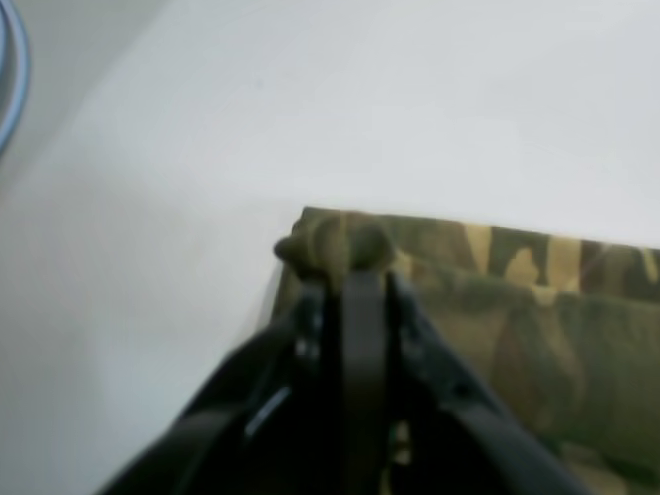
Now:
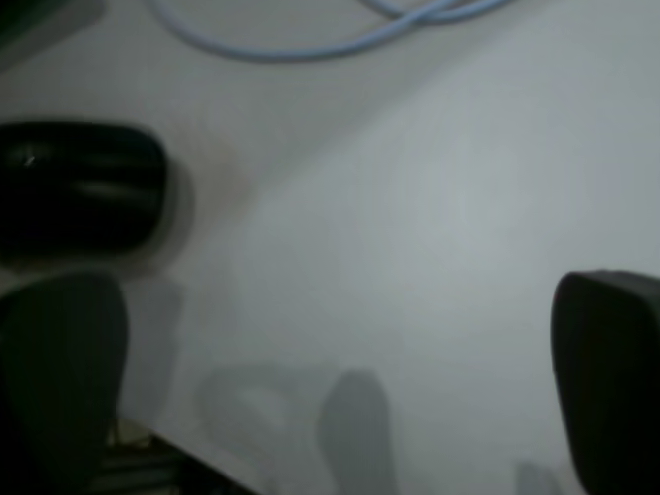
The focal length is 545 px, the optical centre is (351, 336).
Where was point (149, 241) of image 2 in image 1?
out of view
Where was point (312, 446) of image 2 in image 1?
out of view
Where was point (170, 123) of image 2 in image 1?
out of view
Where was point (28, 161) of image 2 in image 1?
out of view
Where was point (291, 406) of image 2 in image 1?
out of view
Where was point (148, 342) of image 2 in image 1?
out of view
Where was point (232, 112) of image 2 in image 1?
out of view
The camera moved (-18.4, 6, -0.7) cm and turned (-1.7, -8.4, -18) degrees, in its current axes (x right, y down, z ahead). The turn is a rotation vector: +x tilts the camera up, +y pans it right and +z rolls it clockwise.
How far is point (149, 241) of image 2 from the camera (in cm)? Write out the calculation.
In image 1: out of view, so can't triangulate
Depth: about 26.3 cm
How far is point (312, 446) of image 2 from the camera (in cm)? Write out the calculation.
In image 1: out of view, so can't triangulate
Depth: about 22.9 cm
